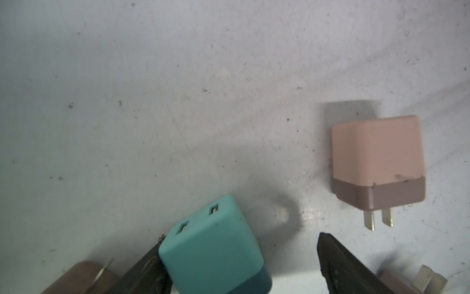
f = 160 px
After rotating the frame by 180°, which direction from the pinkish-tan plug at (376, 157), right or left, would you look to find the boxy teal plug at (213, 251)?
Right

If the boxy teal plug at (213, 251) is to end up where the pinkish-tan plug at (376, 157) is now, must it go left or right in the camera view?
Right

